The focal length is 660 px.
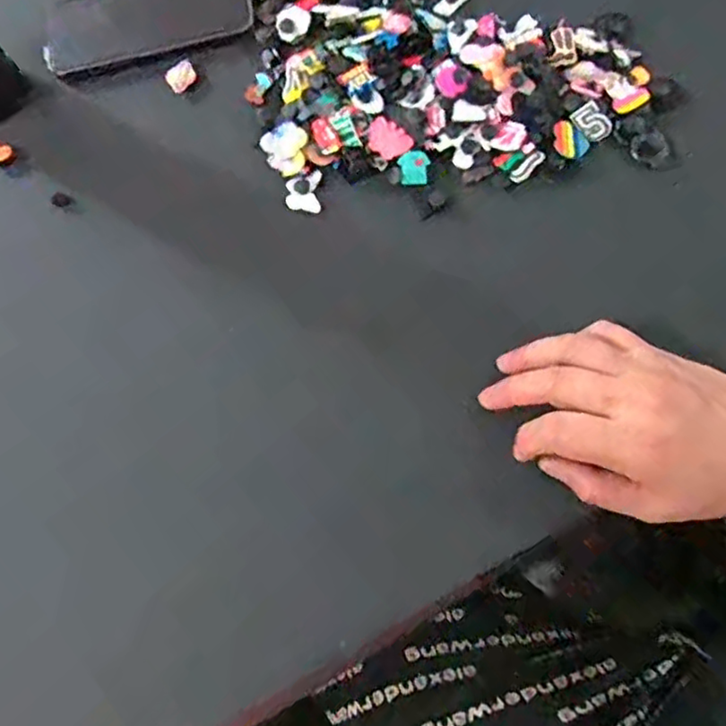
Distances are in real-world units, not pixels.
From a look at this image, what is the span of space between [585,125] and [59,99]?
389 mm

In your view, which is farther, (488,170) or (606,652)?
(606,652)

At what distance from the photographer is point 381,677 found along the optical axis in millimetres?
529

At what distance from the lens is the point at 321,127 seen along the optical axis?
0.433 meters

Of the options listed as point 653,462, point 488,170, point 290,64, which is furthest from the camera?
point 290,64

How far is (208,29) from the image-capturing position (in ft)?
1.638

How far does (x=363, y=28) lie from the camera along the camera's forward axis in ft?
1.503

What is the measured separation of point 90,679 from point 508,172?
1.438 ft

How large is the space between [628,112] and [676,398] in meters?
0.208

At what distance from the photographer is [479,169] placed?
16.55 inches

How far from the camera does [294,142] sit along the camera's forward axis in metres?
0.447

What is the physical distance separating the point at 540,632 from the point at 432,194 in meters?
0.330

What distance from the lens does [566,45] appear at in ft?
1.411

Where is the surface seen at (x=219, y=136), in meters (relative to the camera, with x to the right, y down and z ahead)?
(-0.103, -0.167, 0.469)

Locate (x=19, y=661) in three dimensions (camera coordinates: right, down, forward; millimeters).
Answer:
(-219, 187, 483)

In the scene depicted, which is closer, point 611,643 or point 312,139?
point 312,139

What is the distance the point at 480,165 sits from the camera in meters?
0.422

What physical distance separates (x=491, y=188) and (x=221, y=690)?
39.6 cm

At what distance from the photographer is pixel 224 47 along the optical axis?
1.620 ft

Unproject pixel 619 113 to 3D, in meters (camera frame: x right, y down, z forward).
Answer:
(0.175, -0.170, 0.410)

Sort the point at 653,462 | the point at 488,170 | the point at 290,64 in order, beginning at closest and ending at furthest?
the point at 653,462
the point at 488,170
the point at 290,64

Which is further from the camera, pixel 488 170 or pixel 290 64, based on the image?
pixel 290 64

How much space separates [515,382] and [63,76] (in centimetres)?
41.4
